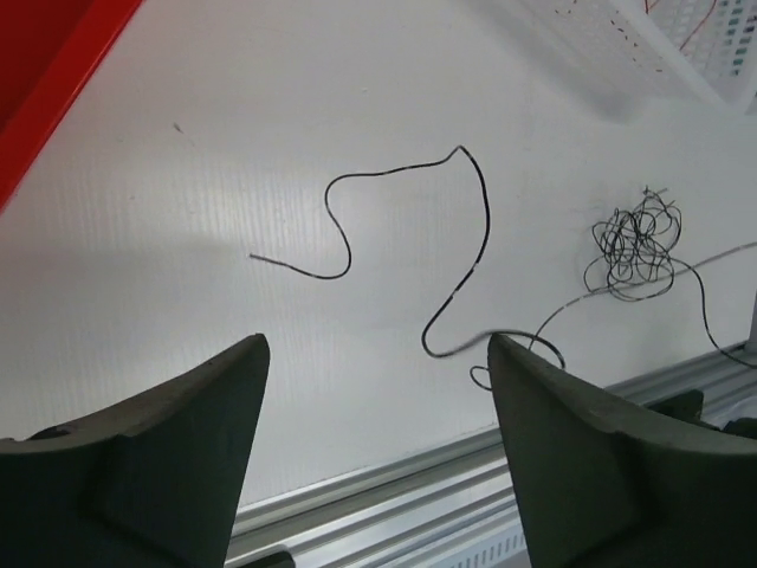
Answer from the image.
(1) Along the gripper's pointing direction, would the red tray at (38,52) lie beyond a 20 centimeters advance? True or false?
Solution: False
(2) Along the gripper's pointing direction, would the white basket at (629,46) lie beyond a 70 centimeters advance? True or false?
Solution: False
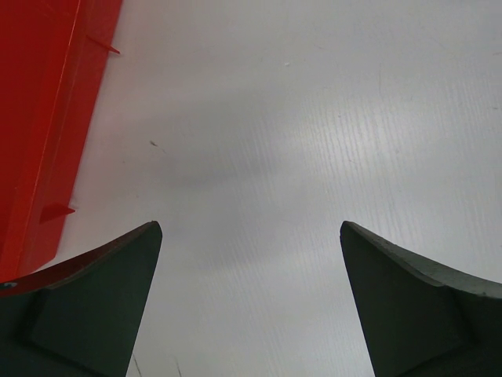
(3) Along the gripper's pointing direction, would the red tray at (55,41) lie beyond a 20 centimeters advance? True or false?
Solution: False
